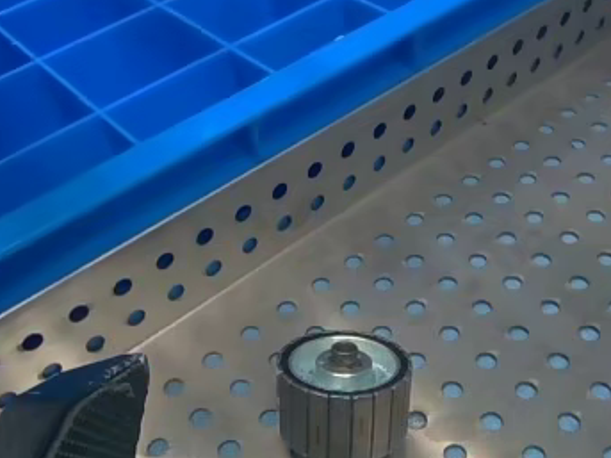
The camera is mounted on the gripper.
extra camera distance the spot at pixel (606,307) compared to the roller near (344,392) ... 5.8 cm
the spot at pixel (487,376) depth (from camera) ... 23.0 cm
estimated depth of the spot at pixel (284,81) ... 25.9 cm
